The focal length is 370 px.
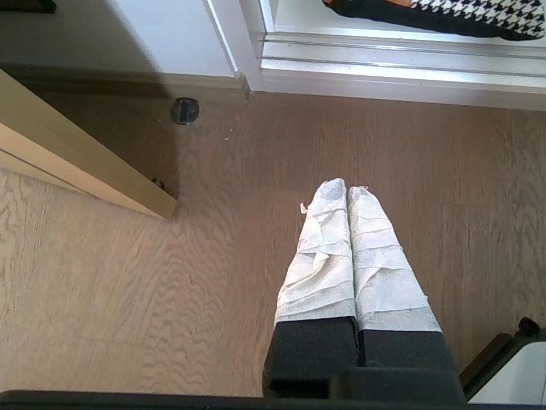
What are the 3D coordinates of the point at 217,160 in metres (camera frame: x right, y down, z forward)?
(-0.116, -0.095, 0.802)

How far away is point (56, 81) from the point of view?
86.8 centimetres

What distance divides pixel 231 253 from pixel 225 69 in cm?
36.6

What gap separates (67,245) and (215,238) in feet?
1.01

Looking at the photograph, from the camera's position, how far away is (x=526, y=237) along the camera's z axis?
2.201 ft

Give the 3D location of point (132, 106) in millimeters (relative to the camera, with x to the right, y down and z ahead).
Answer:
(-312, -220, 864)

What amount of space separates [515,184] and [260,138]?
532 mm

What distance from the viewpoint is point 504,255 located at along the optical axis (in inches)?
26.28

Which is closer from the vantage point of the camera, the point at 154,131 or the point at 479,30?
the point at 479,30

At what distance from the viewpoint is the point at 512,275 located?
2.150 ft

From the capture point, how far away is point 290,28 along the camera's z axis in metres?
0.79

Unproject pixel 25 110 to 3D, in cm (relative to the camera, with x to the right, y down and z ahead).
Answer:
(-24.9, -9.5, 39.9)

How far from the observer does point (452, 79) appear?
705mm

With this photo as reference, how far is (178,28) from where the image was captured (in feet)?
2.14

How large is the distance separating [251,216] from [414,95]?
42.6cm

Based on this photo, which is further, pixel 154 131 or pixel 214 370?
pixel 154 131

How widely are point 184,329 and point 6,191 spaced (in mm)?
498

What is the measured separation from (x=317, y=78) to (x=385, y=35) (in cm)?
16.7

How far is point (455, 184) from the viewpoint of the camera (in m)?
0.72

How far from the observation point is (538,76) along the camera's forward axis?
2.204ft
